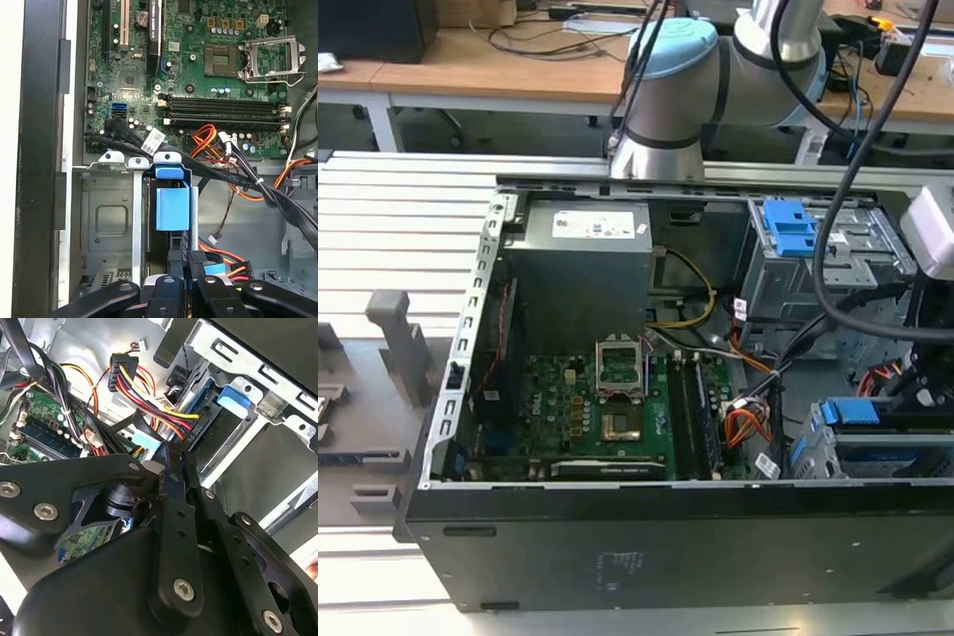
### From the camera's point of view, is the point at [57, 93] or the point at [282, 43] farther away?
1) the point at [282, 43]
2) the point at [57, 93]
1)

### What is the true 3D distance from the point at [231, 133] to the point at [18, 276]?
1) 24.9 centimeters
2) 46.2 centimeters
1)

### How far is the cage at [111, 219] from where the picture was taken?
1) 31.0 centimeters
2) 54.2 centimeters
1)

